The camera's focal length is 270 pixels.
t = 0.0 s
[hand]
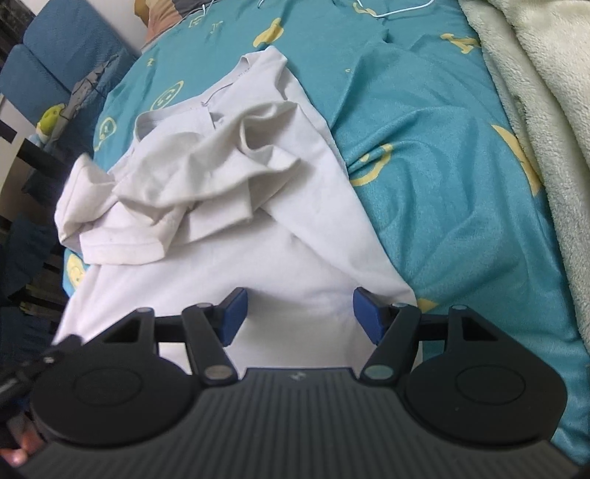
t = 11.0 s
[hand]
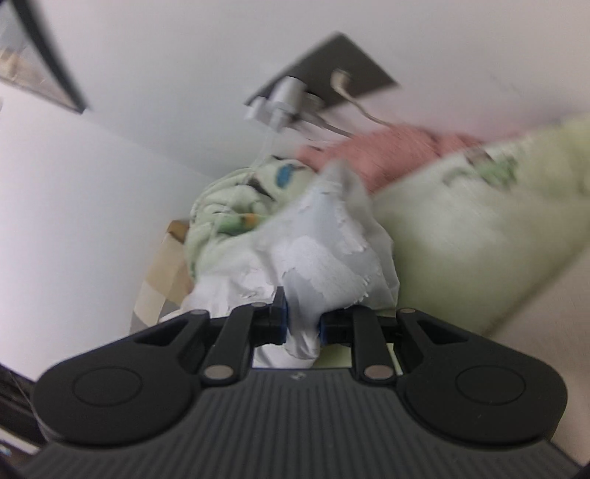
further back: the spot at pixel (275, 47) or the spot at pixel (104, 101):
The spot at pixel (104, 101)
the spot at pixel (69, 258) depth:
39.5 inches
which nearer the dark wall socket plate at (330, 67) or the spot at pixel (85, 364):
The spot at pixel (85, 364)
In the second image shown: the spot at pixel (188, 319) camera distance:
3.2 inches
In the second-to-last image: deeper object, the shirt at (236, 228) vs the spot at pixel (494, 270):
The shirt at (236, 228)
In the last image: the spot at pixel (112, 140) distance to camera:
41.7 inches
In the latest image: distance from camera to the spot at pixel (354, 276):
4.1 inches
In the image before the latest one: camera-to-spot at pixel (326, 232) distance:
6.1 inches
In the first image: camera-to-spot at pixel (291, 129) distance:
7.8 inches
